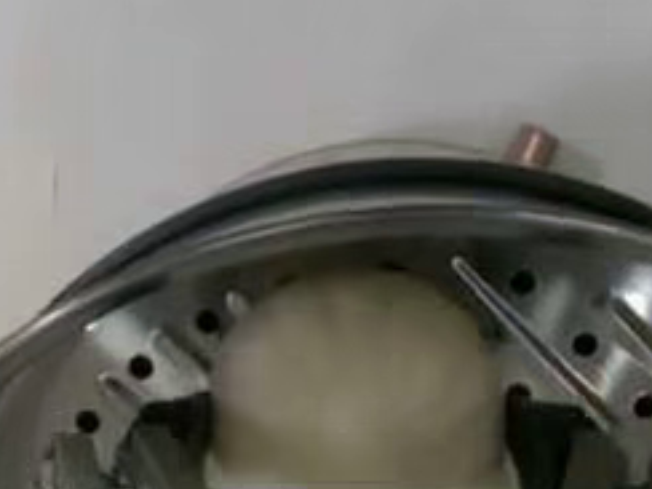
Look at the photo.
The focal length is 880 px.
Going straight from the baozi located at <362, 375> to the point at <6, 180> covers 230 mm.
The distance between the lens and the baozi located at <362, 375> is 223 mm.
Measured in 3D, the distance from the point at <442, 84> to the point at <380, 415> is 194 mm.
